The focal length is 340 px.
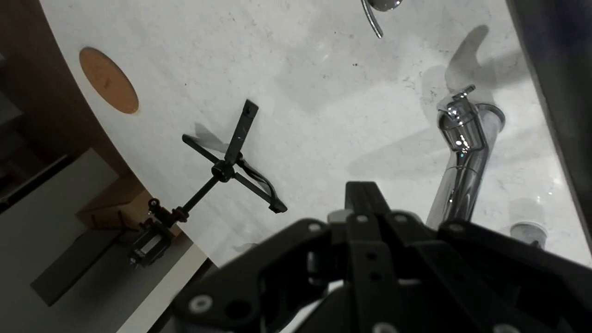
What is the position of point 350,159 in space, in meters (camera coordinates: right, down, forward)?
(0.090, -0.013, 0.598)

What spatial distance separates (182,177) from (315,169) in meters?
0.526

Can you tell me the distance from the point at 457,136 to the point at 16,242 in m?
4.186

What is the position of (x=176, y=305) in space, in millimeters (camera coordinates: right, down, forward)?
(-30, 34, 84)

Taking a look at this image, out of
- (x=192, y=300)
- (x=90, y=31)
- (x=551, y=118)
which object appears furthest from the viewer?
(x=90, y=31)

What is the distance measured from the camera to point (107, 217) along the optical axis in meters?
3.029

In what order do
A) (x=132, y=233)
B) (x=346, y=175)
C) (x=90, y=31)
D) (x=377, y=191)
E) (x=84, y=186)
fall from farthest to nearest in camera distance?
(x=84, y=186), (x=132, y=233), (x=90, y=31), (x=346, y=175), (x=377, y=191)

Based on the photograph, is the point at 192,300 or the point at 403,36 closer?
the point at 192,300

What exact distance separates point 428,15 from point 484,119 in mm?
136

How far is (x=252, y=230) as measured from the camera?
101.2 cm

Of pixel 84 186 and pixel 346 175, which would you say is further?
pixel 84 186

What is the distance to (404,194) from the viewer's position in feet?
1.926

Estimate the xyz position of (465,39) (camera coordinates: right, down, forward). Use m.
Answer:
(0.183, -0.141, 0.373)

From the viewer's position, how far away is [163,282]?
219.6cm

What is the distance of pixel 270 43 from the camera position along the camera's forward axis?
51.8 centimetres

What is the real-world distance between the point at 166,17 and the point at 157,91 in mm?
218

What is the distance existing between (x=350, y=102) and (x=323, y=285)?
419 mm

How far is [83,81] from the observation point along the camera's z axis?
3.093ft

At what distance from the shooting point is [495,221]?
52.2cm

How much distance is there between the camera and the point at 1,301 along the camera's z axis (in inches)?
122.18

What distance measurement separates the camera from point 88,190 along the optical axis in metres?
3.745

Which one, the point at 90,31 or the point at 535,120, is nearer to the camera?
the point at 535,120

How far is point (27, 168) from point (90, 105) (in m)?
4.484
